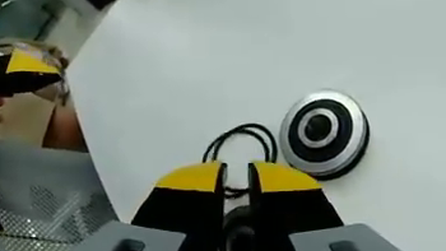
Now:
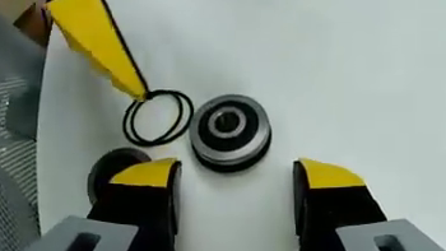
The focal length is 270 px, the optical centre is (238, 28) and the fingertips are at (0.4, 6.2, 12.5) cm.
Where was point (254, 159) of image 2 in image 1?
[359, 154]
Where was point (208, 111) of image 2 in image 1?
[292, 125]
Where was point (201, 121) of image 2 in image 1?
[291, 138]
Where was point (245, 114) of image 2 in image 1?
[332, 111]
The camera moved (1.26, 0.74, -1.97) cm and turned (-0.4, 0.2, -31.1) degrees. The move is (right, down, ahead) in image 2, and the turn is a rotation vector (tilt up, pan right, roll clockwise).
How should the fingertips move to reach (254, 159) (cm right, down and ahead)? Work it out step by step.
Same point in image 1: (359, 154)
Lens distortion: too large to triangulate
Depth by eye ~ 12.6 cm
Right of the camera ~ 0.8 cm
Down from the camera ~ 6.7 cm
Offset = (right, down, depth) - fingertips = (0.8, 6.7, 12.6) - (0.4, 6.2, 12.5) = (0.4, 0.5, 0.1) cm
Is that point where the fingertips would close? yes
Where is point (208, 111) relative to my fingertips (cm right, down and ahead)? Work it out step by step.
Same point in image 1: (292, 125)
Lens distortion: too large to triangulate
Depth by eye ~ 14.0 cm
Right of the camera ~ -1.6 cm
Down from the camera ~ 4.5 cm
Offset = (right, down, depth) - fingertips = (-1.6, 4.5, 14.0) - (0.4, 6.2, 12.5) = (-2.0, -1.7, 1.5) cm
Is that point where the fingertips would close? maybe
